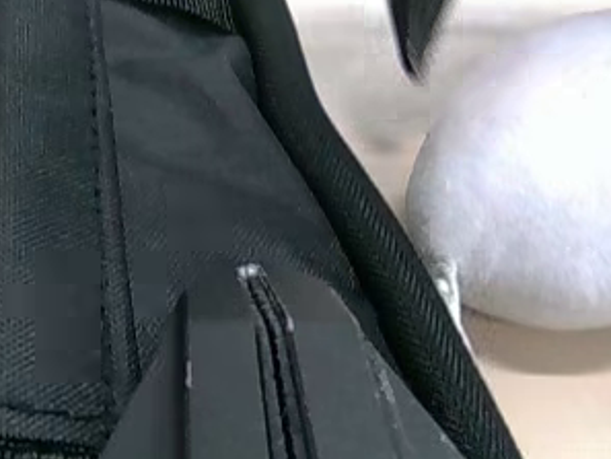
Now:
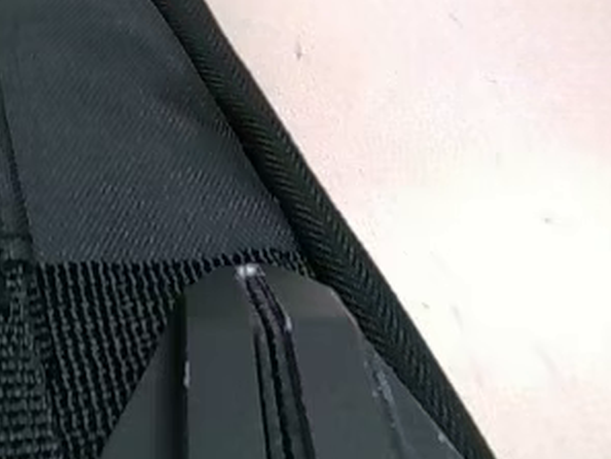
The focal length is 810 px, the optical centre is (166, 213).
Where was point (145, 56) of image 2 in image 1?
[287, 212]
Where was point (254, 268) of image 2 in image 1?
on the gripper
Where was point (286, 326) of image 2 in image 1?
on the gripper
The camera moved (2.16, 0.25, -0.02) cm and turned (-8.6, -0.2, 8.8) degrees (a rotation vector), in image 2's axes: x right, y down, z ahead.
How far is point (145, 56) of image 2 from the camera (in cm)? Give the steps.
Same point in image 1: (287, 212)
Lens distortion: small
Corrected for the turn = (287, 212) rotated by (8.6, 0.2, -8.8) degrees = (280, 71)
Shift in x = 280 − 145 = 135 px
Pixels from centre = 280 − 166 = 114 px
Depth = (focal length × move right − pixels from centre × move ahead) ÷ shift = (810 × 2.16 − 114 × (-0.02)) ÷ 135 = (1749.6 − (-2.28)) ÷ 135 = 1751.88 ÷ 135 = 13.0 cm
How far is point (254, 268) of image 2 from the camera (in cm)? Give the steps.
Same point in image 1: it moves with the camera, so can't triangulate
Depth by eye ≈ 8.6 cm
